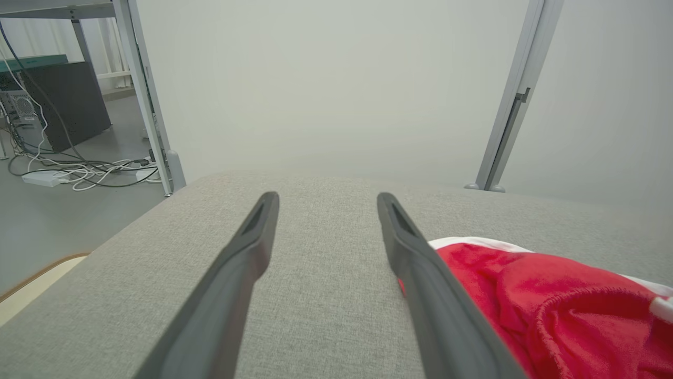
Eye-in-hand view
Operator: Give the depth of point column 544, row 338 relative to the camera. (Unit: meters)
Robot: ~0.158 meters.
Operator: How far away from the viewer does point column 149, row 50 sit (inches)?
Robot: ~29.1 inches.
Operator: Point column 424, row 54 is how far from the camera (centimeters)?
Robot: ~61.1 centimeters.
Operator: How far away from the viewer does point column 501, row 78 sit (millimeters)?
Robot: ~602 millimeters.
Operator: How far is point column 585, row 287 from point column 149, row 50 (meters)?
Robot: ~1.032 meters.
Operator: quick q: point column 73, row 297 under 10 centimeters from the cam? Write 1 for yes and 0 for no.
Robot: 0
